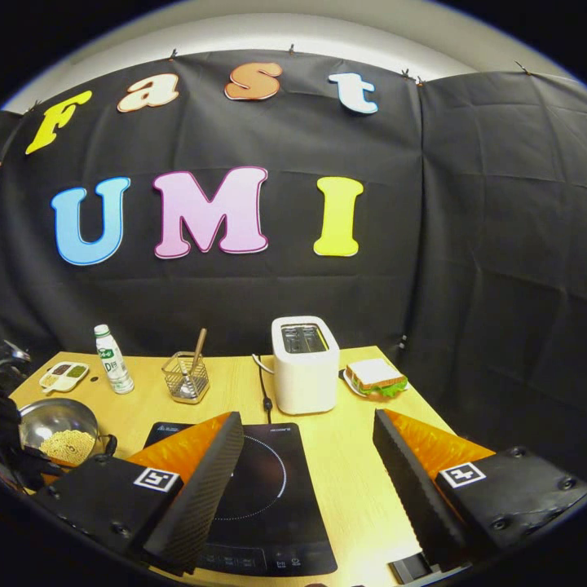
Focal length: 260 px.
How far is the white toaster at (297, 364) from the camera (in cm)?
49.2
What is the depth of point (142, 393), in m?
0.553
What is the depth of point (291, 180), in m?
0.800
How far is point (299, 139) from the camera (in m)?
0.762
